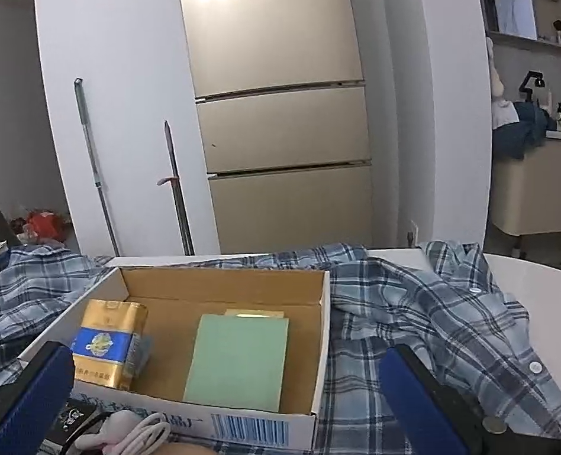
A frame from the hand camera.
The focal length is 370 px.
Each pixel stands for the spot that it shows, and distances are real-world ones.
Straight-line distance, the point at 399,36 to the point at 21,93: 10.7 ft.
The point at 405,224 and the point at 141,224 sit about 4.3 ft from each other.
Depth comparison of the point at 212,296 and the point at 29,176: the farther is the point at 29,176.
For the point at 144,130 versus the point at 399,36, closer to the camera is the point at 399,36.
The straight-line distance between the point at 29,176 and the point at 212,296 is 11.1 ft.
The camera's distance to the point at 21,93 is greater than its distance to the point at 141,224 by 2.9 ft.
Judging by eye, the point at 405,224 is 5.3 ft from the camera.
